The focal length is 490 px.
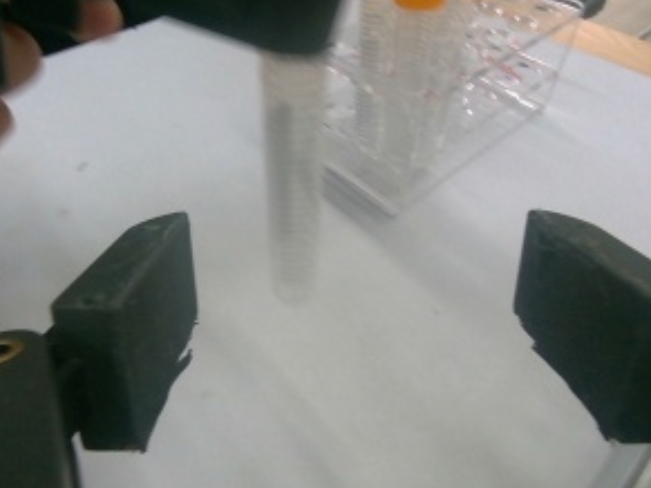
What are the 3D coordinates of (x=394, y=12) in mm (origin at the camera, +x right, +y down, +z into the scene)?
(30, -100, 211)

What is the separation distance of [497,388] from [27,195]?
27.9 centimetres

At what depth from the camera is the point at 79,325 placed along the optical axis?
0.068m

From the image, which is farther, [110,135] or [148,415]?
[110,135]

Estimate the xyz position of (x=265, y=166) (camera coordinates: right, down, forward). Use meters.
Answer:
(-0.038, -0.048, 0.305)

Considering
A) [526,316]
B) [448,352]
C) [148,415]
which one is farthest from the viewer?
[448,352]

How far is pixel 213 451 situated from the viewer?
0.192m

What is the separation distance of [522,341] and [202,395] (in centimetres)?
14.6

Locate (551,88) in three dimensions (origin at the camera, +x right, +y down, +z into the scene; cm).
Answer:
(16.5, -11.3, 35.6)

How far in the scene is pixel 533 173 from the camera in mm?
299

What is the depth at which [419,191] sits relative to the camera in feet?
0.939

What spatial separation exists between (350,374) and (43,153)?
247 mm

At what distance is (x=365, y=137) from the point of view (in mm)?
262

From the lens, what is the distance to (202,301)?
23.9 centimetres

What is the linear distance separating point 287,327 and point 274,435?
51 millimetres

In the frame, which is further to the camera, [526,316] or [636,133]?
[636,133]

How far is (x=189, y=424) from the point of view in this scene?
199 mm

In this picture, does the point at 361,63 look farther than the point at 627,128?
No

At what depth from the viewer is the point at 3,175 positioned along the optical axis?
0.300 m

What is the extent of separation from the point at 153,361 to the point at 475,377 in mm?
167

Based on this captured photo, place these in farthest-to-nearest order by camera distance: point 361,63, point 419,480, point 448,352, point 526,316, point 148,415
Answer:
point 361,63 > point 448,352 > point 419,480 > point 526,316 > point 148,415

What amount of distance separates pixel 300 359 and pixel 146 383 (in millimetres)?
145

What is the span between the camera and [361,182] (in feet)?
0.931
